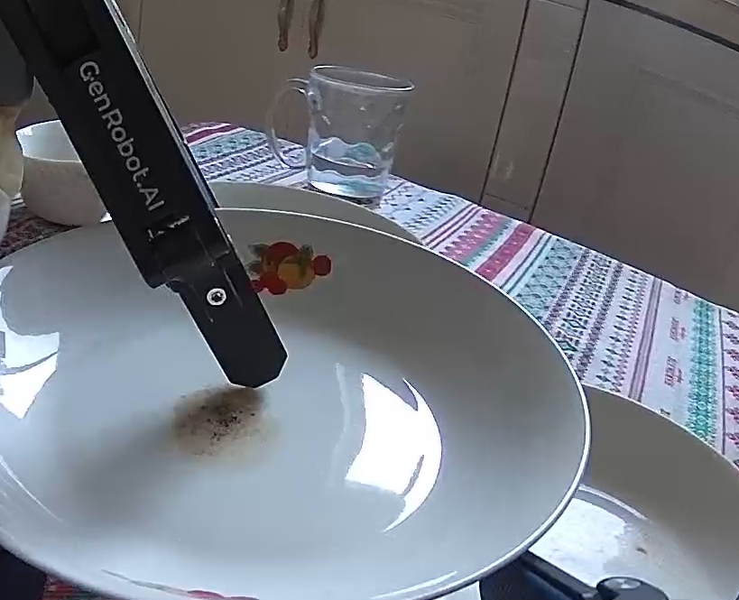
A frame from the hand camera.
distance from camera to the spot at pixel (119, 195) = 12.4 centimeters
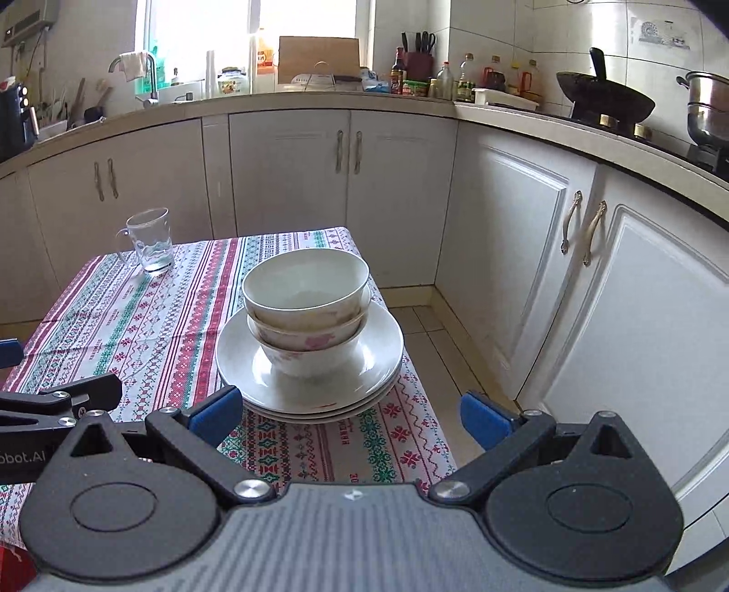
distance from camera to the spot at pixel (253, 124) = 89.0 centimeters
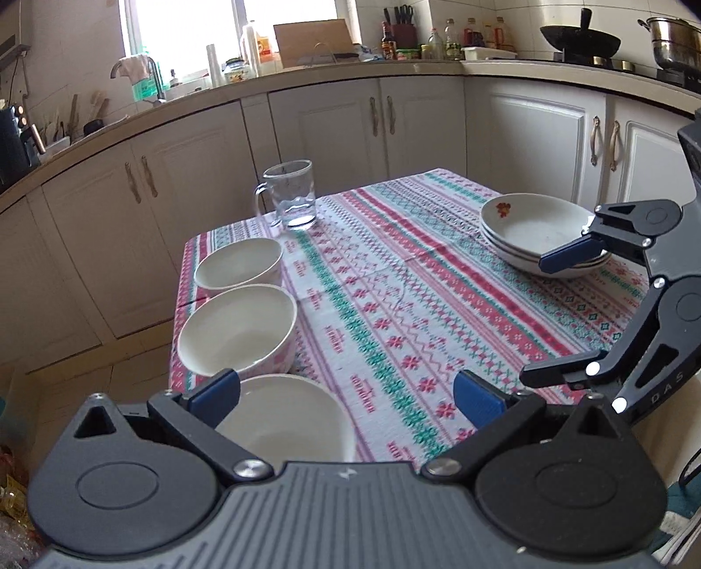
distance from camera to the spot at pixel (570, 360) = 14.4 centimeters
